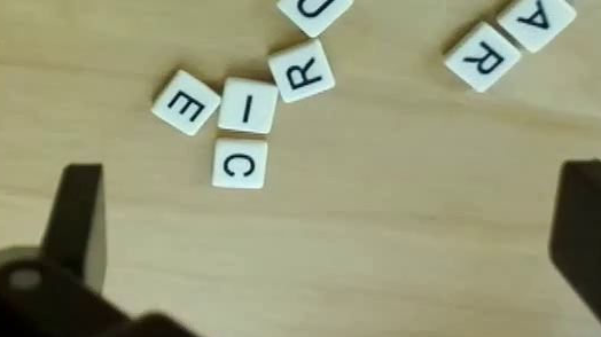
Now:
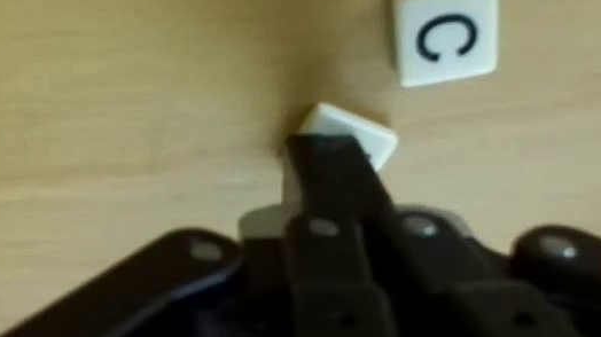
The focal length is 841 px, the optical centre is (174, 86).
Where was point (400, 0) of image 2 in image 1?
[219, 141]
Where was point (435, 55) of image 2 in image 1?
[232, 173]
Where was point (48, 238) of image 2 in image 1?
[0, 225]
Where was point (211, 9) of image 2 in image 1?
[122, 122]
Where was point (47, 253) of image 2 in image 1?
out of view
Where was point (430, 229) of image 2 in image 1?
on the gripper
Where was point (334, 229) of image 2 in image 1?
on the gripper
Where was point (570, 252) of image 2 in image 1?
on the gripper
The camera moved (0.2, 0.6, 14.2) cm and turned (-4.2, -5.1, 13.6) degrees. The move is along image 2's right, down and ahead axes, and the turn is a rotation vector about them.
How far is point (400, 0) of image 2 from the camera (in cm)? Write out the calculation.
Match in image 1: (219, 141)
Lens distortion: small
Corrected for the turn = (219, 141) rotated by (4.2, 5.1, -13.6) degrees = (298, 59)
Parallax in x = 298 - 400 = -102 px
Pixels from centre = 298 - 174 = 124 px
Depth = (focal length * move right - pixels from centre * move ahead) / parallax = (841 * 0.2 - 124 * 14.2) / (-102) = (168.2 - 1760.8) / (-102) = -1592.6 / (-102) = 15.6 cm
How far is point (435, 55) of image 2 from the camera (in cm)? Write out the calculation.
Match in image 1: (232, 173)
Lens distortion: small
Corrected for the turn = (232, 173) rotated by (4.2, 5.1, -13.6) degrees = (319, 87)
Parallax in x = 319 - 435 = -116 px
Pixels from centre = 319 - 174 = 145 px
Depth = (focal length * move right - pixels from centre * move ahead) / parallax = (841 * 0.2 - 145 * 14.2) / (-116) = (168.2 - 2059) / (-116) = -1890.8 / (-116) = 16.3 cm
